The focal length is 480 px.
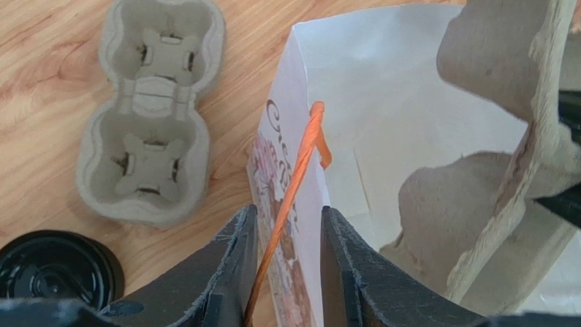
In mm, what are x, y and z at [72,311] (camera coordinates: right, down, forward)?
(-15, 10, 33)

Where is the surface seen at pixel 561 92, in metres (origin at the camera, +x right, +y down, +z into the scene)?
(0.090, -0.024, 0.157)

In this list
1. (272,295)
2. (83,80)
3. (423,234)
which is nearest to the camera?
(423,234)

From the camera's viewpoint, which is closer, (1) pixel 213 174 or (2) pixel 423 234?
(2) pixel 423 234

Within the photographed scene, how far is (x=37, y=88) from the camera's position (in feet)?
1.501

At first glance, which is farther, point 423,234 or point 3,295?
point 3,295

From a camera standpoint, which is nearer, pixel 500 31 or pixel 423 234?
pixel 500 31

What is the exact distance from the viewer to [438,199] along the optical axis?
169mm

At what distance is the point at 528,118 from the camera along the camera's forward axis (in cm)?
12.1

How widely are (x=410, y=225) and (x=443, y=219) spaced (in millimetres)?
20

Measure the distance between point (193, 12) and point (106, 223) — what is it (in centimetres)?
21.2

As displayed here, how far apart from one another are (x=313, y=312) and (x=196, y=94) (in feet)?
0.754

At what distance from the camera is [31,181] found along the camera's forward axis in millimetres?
438

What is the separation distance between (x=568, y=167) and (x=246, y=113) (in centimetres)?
36.8

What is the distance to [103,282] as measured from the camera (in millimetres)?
356

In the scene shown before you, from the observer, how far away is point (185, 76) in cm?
45.5

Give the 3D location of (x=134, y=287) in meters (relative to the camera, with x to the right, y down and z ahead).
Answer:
(-0.142, 0.112, 0.432)

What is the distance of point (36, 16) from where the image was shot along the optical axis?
0.472 meters

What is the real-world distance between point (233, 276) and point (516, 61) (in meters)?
0.087

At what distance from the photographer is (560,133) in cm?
13.0

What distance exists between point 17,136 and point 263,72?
0.803 ft

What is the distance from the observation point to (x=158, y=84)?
408 mm

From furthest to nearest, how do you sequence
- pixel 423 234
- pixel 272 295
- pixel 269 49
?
pixel 269 49 → pixel 272 295 → pixel 423 234
